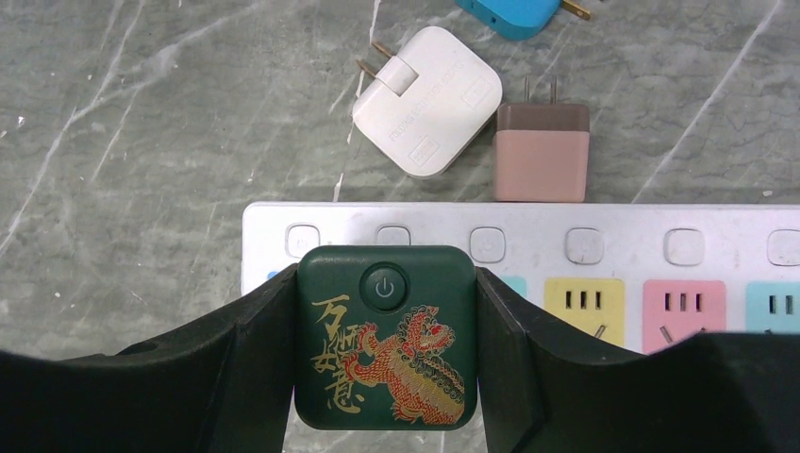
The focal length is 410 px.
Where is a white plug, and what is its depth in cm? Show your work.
Location: (425, 106)
Edge pixels: (384, 152), (471, 52)
Apparent size = sqrt((471 - 384)**2 + (152 - 52)**2) = 133 px
True size ~ 6.4 cm
Depth = focal length * true size / apparent size = 410 * 6.4 / 133 = 19.7 cm
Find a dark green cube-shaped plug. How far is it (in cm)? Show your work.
Location: (387, 342)
Edge pixels: (385, 246), (385, 428)
Apparent size = 428 - 246 = 182 px
True size ~ 5.3 cm
Depth = focal length * true size / apparent size = 410 * 5.3 / 182 = 11.9 cm
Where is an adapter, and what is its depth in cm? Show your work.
Location: (542, 131)
Edge pixels: (494, 139), (589, 140)
Apparent size = sqrt((589 - 494)**2 + (140 - 139)**2) = 95 px
True size ~ 4.2 cm
Depth = focal length * true size / apparent size = 410 * 4.2 / 95 = 18.1 cm
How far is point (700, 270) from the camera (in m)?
0.174
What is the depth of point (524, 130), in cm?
18.5
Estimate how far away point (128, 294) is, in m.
0.229
